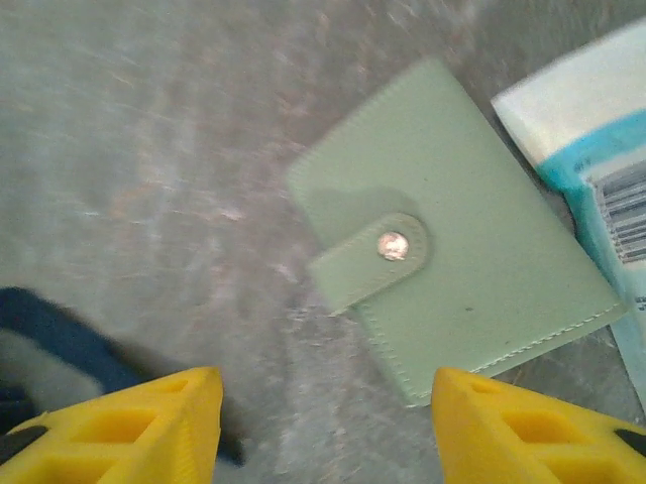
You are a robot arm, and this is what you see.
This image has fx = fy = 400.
(1) What would you say the width of the green wallet located at (454, 303) is?
Options: 7 cm | 30 cm | 15 cm | 4 cm
Solution: 7 cm
(2) The white-and-blue package located at (596, 131) and the green wallet located at (454, 303): distance?
Options: 23 cm | 43 cm | 7 cm | 13 cm
Solution: 7 cm
(3) In this picture, how far from the camera is the white-and-blue package located at (596, 131)?
Options: 55 cm | 12 cm | 26 cm
Solution: 12 cm
(4) Quick one: depth of the green wallet located at (454, 303)?
Options: 13 cm | 7 cm | 26 cm | 50 cm
Solution: 13 cm
